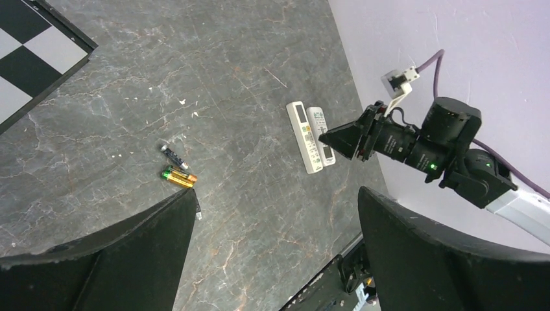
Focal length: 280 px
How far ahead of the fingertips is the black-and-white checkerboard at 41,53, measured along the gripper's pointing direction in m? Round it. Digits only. 0.16
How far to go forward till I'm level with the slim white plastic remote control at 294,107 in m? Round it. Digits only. 0.36
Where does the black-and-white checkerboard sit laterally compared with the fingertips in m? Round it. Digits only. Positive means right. -0.22
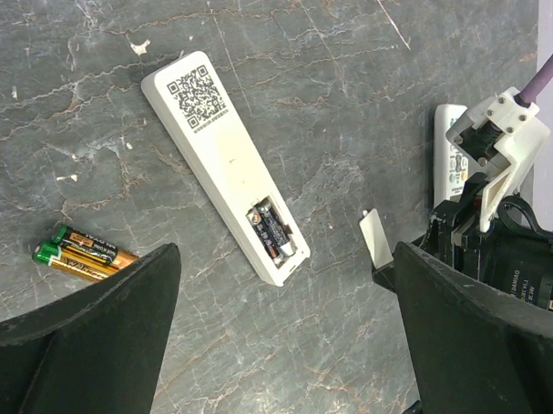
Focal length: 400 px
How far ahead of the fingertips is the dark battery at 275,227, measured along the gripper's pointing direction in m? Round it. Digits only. 0.07
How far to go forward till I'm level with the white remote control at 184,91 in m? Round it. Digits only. 0.09
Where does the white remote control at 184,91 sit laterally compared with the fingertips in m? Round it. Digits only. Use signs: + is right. -0.05
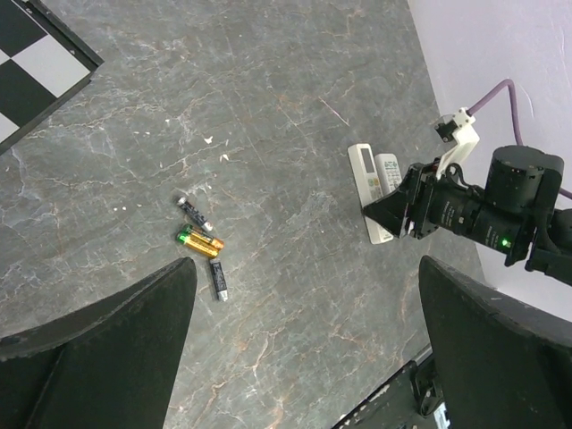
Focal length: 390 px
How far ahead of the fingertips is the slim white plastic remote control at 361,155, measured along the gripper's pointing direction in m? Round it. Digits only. 0.35
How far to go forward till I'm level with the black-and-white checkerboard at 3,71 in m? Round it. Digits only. 0.16
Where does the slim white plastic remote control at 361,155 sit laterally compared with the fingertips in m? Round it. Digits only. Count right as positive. 0.08
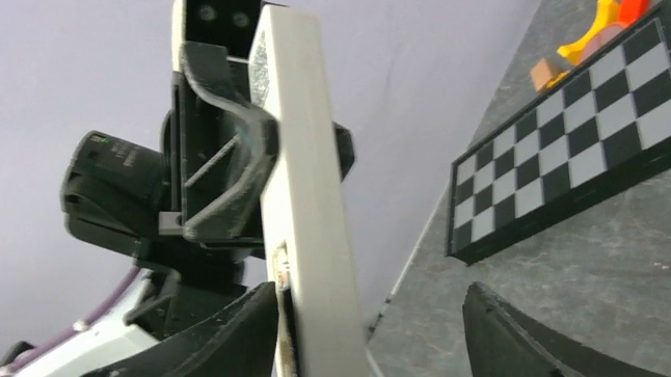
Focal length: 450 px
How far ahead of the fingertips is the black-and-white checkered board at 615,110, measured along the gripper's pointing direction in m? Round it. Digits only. 0.28
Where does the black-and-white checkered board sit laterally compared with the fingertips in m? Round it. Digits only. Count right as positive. 0.23
